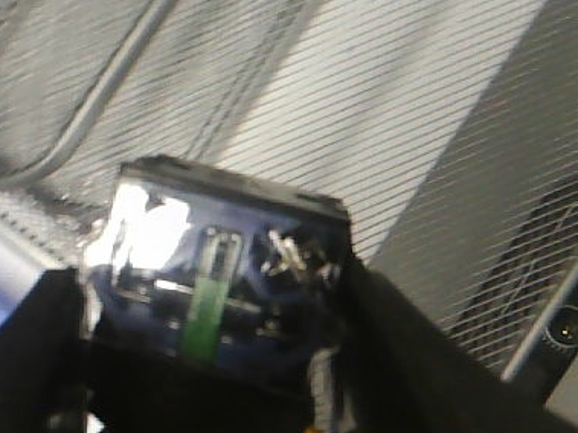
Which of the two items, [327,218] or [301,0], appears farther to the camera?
[301,0]

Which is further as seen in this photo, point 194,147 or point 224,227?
point 194,147

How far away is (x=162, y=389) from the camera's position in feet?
0.35

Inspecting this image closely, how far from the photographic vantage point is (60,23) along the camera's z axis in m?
0.32

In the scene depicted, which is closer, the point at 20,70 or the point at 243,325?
the point at 243,325

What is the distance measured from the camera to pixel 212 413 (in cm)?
10.6

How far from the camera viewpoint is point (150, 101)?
35.3 centimetres

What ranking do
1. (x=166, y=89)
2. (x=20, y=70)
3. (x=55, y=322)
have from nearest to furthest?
1. (x=55, y=322)
2. (x=20, y=70)
3. (x=166, y=89)

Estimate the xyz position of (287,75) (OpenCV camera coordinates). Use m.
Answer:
(-0.001, -0.069, 0.361)

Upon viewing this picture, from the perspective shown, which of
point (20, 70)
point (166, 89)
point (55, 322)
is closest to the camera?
point (55, 322)

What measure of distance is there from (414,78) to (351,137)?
4.1 centimetres

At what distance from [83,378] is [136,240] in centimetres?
2.1

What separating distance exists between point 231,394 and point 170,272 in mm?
19

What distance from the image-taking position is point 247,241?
10.6 centimetres

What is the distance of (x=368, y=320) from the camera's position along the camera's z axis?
102 mm

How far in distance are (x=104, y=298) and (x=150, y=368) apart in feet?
0.04

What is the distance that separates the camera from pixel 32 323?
0.10 m

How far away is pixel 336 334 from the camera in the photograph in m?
0.11

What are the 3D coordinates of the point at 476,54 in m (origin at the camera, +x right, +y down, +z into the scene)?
(0.088, -0.077, 0.359)

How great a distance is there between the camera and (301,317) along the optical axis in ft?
0.35

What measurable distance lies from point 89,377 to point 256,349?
0.03 metres

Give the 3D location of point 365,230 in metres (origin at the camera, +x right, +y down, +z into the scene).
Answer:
(0.036, 0.007, 0.361)
